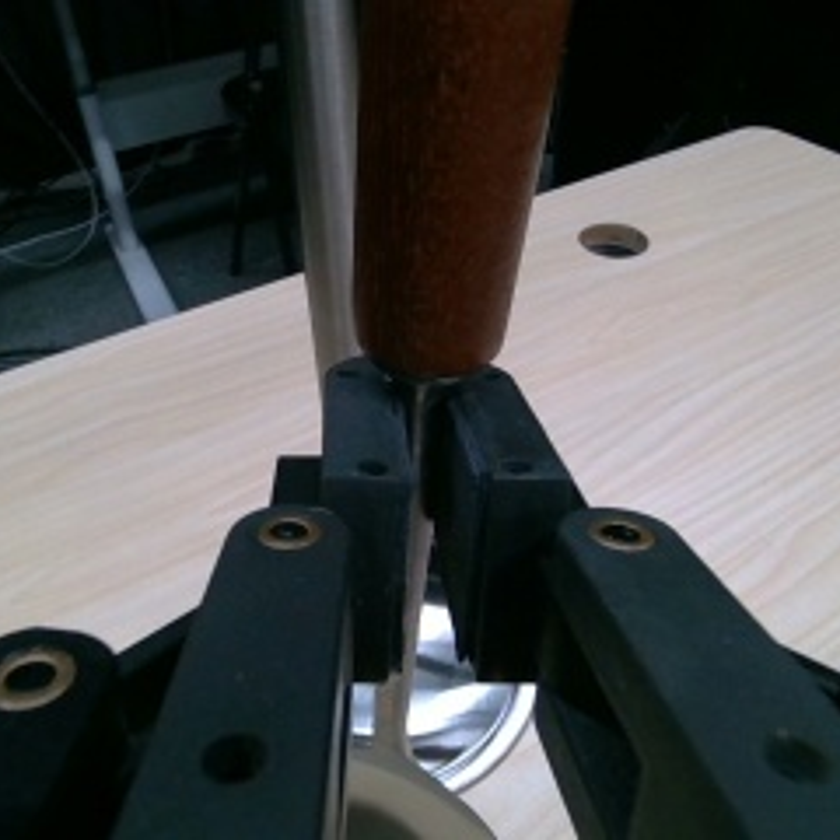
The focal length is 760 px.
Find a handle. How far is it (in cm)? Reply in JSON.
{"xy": [460, 57], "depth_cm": 7.4}
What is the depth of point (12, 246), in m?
1.747
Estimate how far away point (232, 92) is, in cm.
130.4
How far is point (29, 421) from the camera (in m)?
0.442
